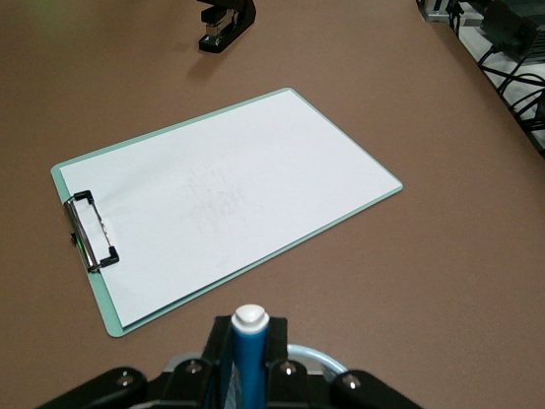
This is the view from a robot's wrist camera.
Work out how far the point at (429, 379) is from the blue marker at (248, 368).
[A] 1.8 cm
[B] 18.2 cm
[C] 3.9 cm
[D] 8.4 cm
Answer: B
What's the camera's distance to the point at (83, 155)?
[A] 66.4 cm
[B] 42.2 cm
Answer: B
Looking at this photo, what's the depth of the point at (429, 17)?
[A] 67.9 cm
[B] 36.0 cm
Answer: A
